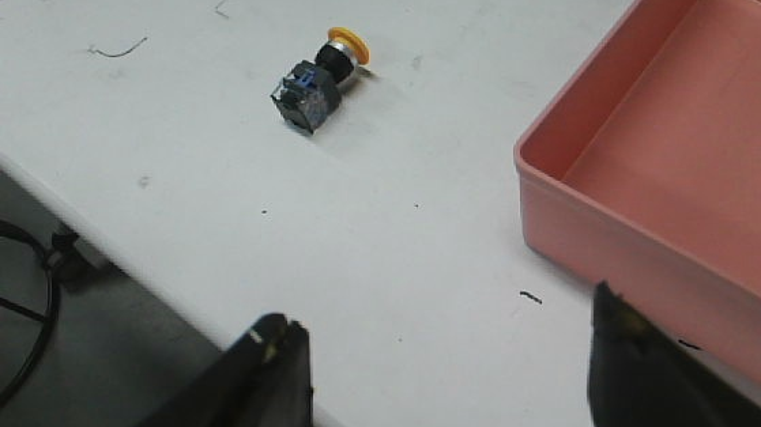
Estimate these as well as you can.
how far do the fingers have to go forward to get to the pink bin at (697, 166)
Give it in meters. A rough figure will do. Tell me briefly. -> Approximately 0.34 m.
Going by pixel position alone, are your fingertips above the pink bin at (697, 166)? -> No.
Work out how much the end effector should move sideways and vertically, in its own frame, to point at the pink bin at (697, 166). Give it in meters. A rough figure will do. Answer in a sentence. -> Move the gripper 0.18 m to the right and 0.09 m down.
